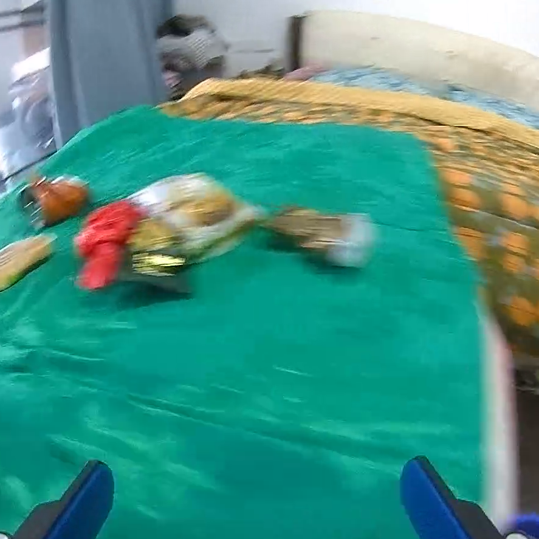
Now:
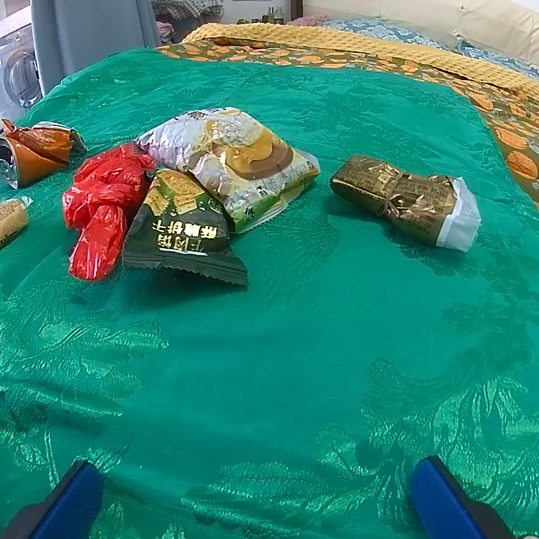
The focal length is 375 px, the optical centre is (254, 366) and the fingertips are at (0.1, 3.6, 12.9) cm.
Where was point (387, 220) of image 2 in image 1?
[306, 250]
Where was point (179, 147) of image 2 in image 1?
[157, 205]
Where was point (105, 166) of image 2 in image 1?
[107, 216]
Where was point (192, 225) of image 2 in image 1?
[163, 257]
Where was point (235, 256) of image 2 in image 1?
[191, 276]
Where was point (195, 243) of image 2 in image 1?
[165, 268]
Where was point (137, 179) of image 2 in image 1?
[129, 225]
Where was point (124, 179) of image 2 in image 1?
[120, 225]
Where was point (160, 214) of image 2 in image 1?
[142, 249]
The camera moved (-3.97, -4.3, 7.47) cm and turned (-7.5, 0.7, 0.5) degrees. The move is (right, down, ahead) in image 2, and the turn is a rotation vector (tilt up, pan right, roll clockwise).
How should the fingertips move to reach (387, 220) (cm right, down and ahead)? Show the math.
In image 1: (306, 250)
Lens distortion: too large to triangulate
Depth ≈ 19.0 cm
Right of the camera ≈ 7.5 cm
Down from the camera ≈ -8.2 cm
From the fingertips = (right, down, depth) − fingertips = (7.5, -8.2, 19.0) − (0.1, 3.6, 12.9) = (7.4, -11.8, 6.1) cm
Between the fingers? no
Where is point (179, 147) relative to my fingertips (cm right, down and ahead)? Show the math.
In image 1: (157, 205)
Lens distortion: too large to triangulate
Depth ≈ 17.0 cm
Right of the camera ≈ -3.9 cm
Down from the camera ≈ -11.5 cm
From the fingertips = (right, down, depth) − fingertips = (-3.9, -11.5, 17.0) − (0.1, 3.6, 12.9) = (-4.0, -15.1, 4.1) cm
Between the fingers? no
